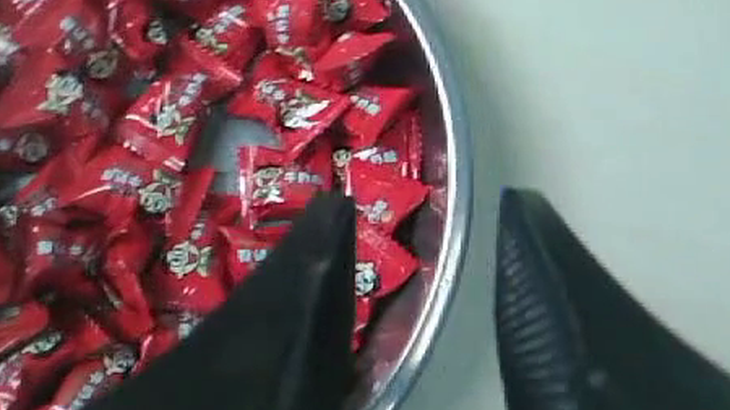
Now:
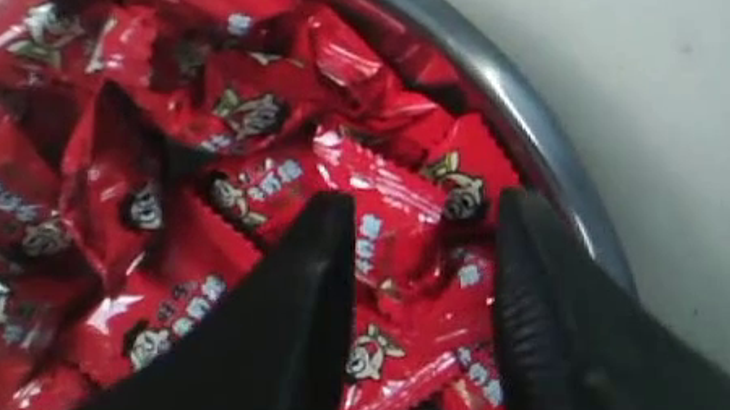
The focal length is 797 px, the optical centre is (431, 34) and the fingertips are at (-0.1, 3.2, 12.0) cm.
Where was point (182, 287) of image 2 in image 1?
[181, 78]
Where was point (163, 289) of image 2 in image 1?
[169, 79]
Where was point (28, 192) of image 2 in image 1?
[89, 28]
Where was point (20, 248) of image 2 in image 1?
[86, 67]
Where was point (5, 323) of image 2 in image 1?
[82, 99]
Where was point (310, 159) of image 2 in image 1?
[248, 1]
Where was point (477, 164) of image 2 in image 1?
out of view
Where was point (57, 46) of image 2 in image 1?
out of view
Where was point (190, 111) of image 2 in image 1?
out of view
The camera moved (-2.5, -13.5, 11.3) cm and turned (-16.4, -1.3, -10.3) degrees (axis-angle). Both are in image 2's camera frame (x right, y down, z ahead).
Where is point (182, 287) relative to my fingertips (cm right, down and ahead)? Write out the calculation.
Same point in image 1: (181, 78)
Lens distortion: small
Without the rotation = (181, 78) rotated by (16.4, 1.3, 10.3) degrees = (210, -198)
Parallax in y = -198 − 287 = -485 px
Pixels from centre = -198 − 34 = -232 px
Depth = (focal length × move down − pixels from centre × move ahead) ÷ parallax = (797 × (-13.5) − (-232) × 11.3) ÷ (-485) = (-10759.5 − (-2621.6)) ÷ (-485) = -8137.9 ÷ (-485) = 16.8 cm
Right of the camera = (x − centre x) × depth ÷ focal length = (182 − 431) × 16.8 ÷ 797 = -5.2 cm
Down from the camera = (y − centre y) × depth ÷ focal length = (287 − 34) × 16.8 ÷ 797 = 5.3 cm
From the fingertips = (right, down, depth) − fingertips = (-5.2, 5.3, 16.8) − (-0.1, 3.2, 12.0) = (-5.1, 2.1, 4.8) cm
Is that point where the fingertips would close? no
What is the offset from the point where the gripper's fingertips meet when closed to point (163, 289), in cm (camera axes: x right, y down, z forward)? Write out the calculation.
Same point in image 1: (169, 79)
Lens distortion: small
Without the rotation = (169, 79) rotated by (16.4, 1.3, 10.3) degrees = (197, -199)
Parallax in y = -199 − 289 = -488 px
Pixels from centre = -199 − 34 = -233 px
Depth = (focal length × move down − pixels from centre × move ahead) ÷ parallax = (797 × (-13.5) − (-233) × 11.3) ÷ (-488) = (-10759.5 − (-2632.9)) ÷ (-488) = -8126.6 ÷ (-488) = 16.7 cm
Right of the camera = (x − centre x) × depth ÷ focal length = (163 − 431) × 16.7 ÷ 797 = -5.6 cm
Down from the camera = (y − centre y) × depth ÷ focal length = (289 − 34) × 16.7 ÷ 797 = 5.3 cm
From the fingertips = (right, down, depth) − fingertips = (-5.6, 5.3, 16.7) − (-0.1, 3.2, 12.0) = (-5.5, 2.1, 4.7) cm
Is that point where the fingertips would close? no
